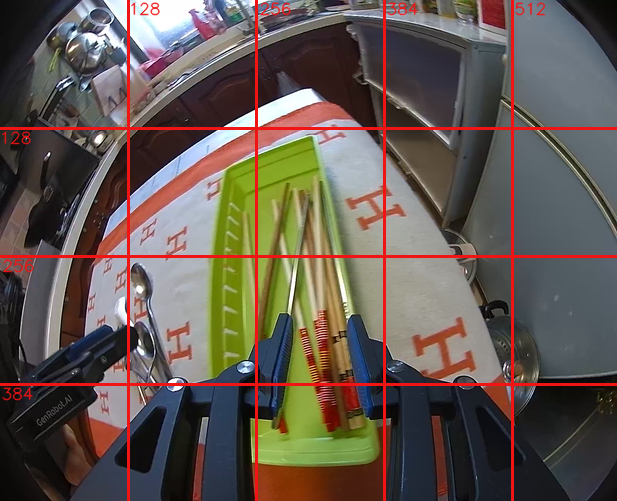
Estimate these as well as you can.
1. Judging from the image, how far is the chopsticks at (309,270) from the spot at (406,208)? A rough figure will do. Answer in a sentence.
Going straight from the chopsticks at (309,270) to the spot at (406,208) covers 11 cm.
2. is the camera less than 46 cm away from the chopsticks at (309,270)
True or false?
true
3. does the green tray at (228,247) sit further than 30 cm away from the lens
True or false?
false
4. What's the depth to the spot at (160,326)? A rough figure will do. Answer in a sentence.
The distance from the camera to the spot at (160,326) is 25 cm.
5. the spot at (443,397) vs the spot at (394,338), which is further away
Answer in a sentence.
Of the two, the spot at (443,397) and the spot at (394,338), the farther is the spot at (394,338).
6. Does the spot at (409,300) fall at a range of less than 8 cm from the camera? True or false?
false
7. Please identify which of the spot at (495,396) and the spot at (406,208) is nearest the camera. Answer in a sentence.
For the spot at (495,396) versus the spot at (406,208), closer to the camera is the spot at (495,396).
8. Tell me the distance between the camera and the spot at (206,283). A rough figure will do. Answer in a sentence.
The spot at (206,283) appears at a camera distance of 25 cm.
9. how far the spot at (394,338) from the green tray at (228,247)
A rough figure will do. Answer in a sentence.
The green tray at (228,247) lies at a distance from the spot at (394,338) of about 17 cm.
